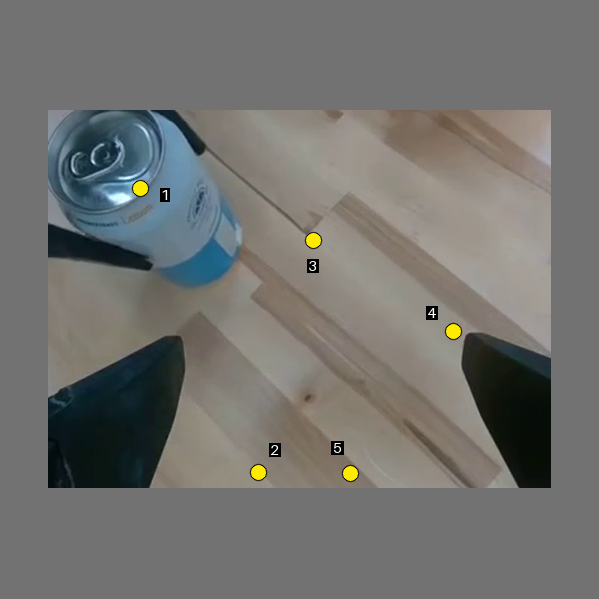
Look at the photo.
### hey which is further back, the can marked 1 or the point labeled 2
The point labeled 2, I'd say.

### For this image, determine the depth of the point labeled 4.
It's about 10.3 inches away.

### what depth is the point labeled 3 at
Roughly 11.2 inches from the viewpoint.

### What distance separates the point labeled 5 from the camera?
Depth: 10.0 inches.

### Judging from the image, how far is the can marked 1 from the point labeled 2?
Looks like 7.2 inches.

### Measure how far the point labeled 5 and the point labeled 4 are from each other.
About 4.3 inches, straight-line.

